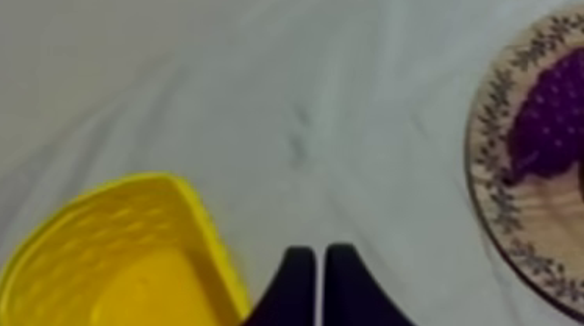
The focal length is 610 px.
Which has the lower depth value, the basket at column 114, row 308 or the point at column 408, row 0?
the basket at column 114, row 308

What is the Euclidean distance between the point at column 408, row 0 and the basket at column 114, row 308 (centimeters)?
42.7cm

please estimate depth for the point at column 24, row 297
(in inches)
18.2in

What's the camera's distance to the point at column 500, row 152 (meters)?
0.497m

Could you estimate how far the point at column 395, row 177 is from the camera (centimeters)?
52.5cm

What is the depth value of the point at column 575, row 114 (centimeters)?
45.1cm

